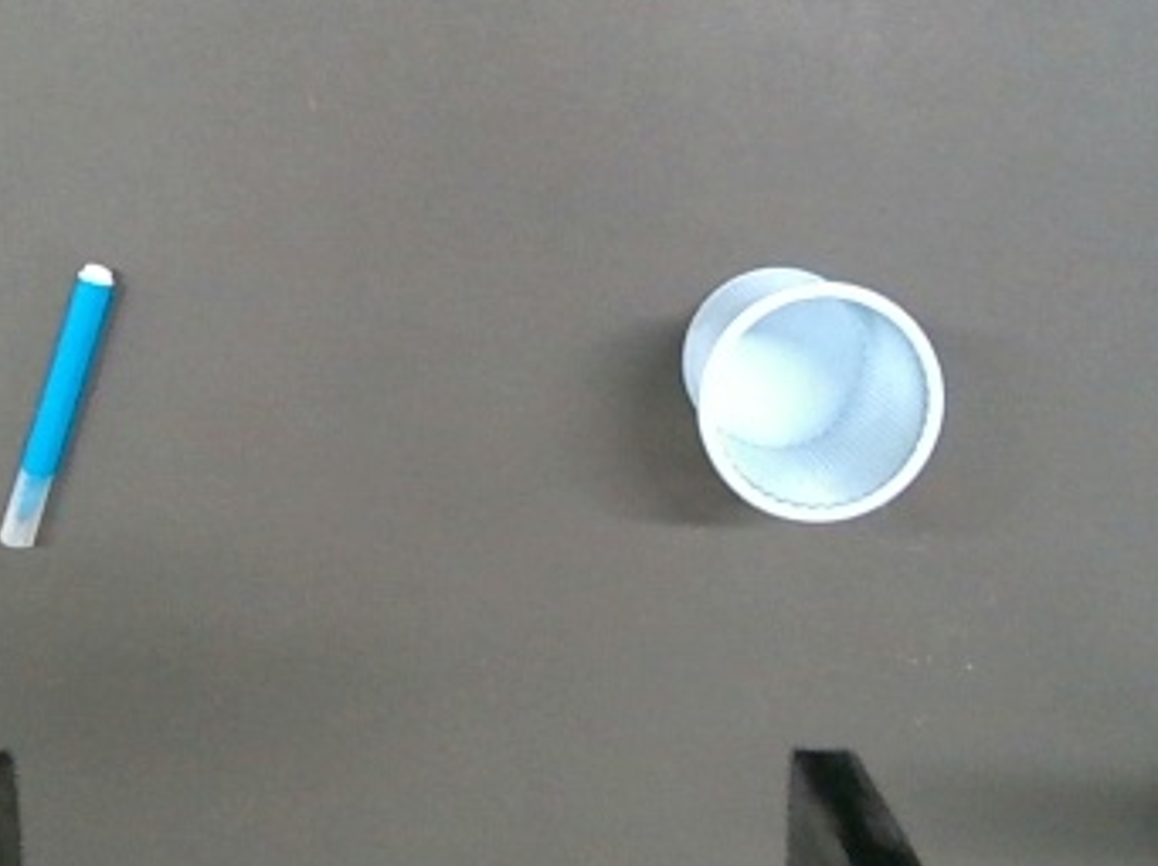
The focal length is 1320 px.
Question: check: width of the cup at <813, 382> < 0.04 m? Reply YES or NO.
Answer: NO.

